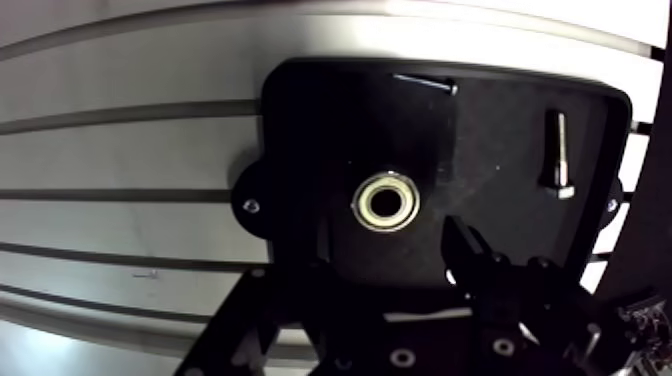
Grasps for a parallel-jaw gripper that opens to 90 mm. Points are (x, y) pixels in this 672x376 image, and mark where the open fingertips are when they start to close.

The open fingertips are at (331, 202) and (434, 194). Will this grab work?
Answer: Yes

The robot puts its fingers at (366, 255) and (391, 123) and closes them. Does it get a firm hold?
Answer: Yes

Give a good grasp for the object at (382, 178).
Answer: [[333, 210], [434, 179]]

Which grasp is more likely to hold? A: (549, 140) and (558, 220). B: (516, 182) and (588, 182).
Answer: B

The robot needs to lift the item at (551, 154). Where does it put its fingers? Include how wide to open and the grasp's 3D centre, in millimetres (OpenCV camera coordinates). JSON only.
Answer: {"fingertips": [[515, 171], [592, 157]], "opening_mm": 55, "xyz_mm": [132, -15, 186]}

